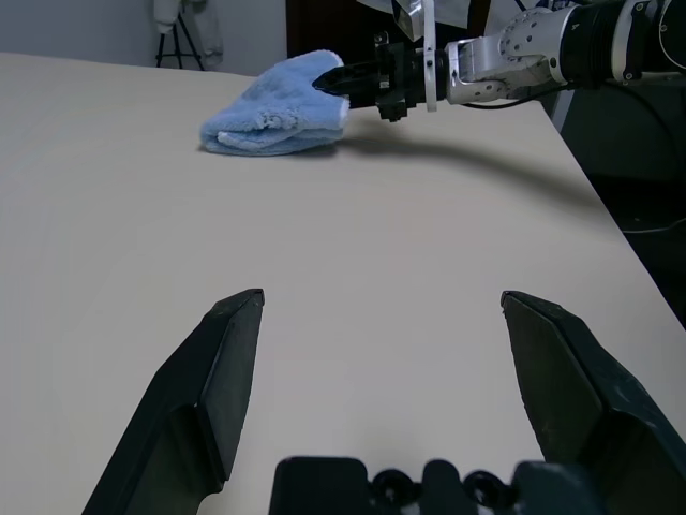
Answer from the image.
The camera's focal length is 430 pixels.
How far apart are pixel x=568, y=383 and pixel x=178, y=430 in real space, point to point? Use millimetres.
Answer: 73 millimetres.
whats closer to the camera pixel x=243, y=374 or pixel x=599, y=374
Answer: Pixel x=599, y=374.
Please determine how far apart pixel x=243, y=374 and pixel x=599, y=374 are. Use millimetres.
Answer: 75 millimetres.
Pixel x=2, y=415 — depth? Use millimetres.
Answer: 186 millimetres.
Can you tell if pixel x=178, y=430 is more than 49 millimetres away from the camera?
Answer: Yes.
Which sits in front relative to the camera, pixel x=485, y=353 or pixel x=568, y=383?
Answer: Pixel x=568, y=383.
